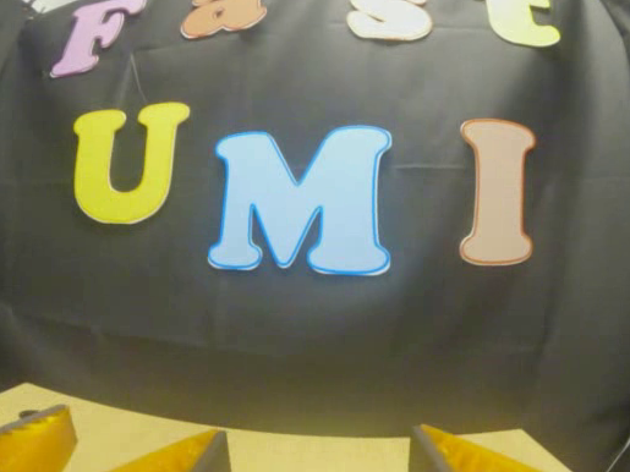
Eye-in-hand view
(1) Work out how far the surface at 406,124 is from the camera's viewpoint. Answer in centimetres. Return JSON.
Solution: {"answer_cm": 72.6}
(2) More than 100 cm between the camera and the surface at 26,404? Return JSON.
Solution: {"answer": false}
(3) Which is the more faraway one, the surface at 563,325 or the surface at 65,319? Return JSON.
Solution: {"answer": "surface at 65,319"}
(4) depth of the surface at 425,196
Answer in centimetres. Return JSON.
Solution: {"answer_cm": 70.2}
(5) distance camera the surface at 372,217
Answer in centimetres. Return JSON.
Solution: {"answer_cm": 70.5}
(6) Report the depth value at the surface at 321,153. Answer in centimetres. Return JSON.
Solution: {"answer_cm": 73.3}
